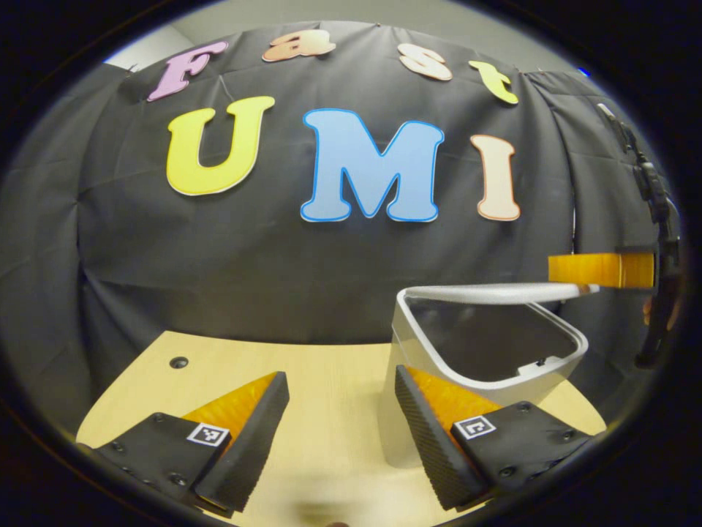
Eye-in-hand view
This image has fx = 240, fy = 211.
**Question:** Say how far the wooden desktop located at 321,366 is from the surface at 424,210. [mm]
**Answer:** About 548 millimetres.

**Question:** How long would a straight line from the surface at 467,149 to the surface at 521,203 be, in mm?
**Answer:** Close to 266 millimetres.

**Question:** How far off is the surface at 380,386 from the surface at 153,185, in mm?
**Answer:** The distance is about 873 millimetres.

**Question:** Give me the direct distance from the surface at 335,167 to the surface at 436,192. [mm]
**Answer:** About 283 millimetres.

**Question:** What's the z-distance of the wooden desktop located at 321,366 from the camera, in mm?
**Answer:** Estimated at 573 millimetres.

